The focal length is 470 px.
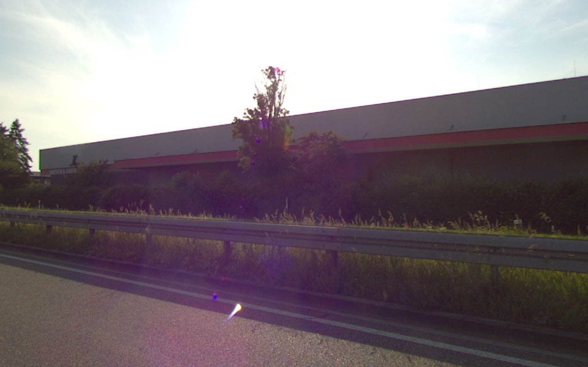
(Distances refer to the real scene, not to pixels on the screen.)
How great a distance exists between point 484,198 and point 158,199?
2763 centimetres

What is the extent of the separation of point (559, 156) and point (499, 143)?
510 cm

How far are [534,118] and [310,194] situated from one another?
16248 millimetres

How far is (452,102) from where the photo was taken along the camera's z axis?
37718mm

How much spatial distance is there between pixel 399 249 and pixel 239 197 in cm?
3167

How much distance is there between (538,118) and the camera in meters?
34.5

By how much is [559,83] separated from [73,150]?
208 feet

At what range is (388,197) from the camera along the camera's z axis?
29914 millimetres

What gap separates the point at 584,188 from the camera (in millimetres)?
24502

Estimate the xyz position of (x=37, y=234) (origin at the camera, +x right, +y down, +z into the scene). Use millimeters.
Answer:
(-6203, 1209, 10758)

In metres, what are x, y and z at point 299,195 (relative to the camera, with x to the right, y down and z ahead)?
(0.34, 0.84, 33.55)

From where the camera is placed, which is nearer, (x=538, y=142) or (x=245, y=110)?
(x=538, y=142)

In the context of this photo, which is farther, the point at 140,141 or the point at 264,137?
the point at 140,141

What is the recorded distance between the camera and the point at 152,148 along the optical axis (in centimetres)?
5882

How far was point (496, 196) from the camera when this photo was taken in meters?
26.8

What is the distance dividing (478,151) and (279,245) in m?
33.1

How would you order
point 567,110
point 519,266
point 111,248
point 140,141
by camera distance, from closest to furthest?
point 519,266 → point 111,248 → point 567,110 → point 140,141

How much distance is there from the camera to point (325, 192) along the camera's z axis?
33.1 m

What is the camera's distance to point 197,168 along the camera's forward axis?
5413 cm

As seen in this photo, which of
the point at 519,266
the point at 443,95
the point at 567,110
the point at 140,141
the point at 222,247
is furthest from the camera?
the point at 140,141

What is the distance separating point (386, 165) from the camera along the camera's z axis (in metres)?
41.6

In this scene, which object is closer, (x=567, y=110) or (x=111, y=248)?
(x=111, y=248)

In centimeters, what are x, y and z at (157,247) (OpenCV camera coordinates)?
(-251, 114, 845)
